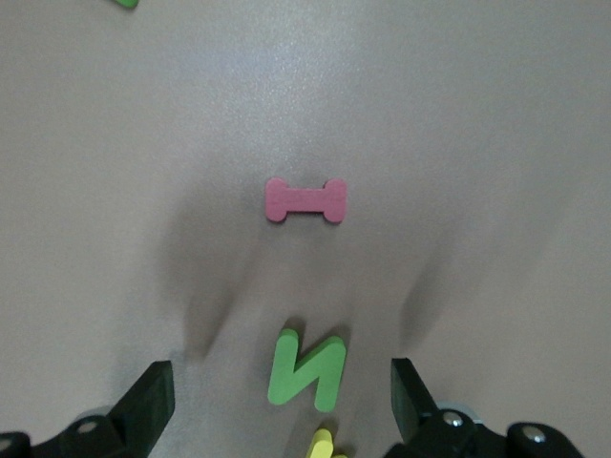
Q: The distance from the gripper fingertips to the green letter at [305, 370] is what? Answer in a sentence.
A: Measured from the fingertips, the green letter at [305, 370] is 0.012 m away.
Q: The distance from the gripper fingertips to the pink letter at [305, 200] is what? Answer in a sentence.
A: From the fingertips, the distance to the pink letter at [305, 200] comes to 0.074 m.
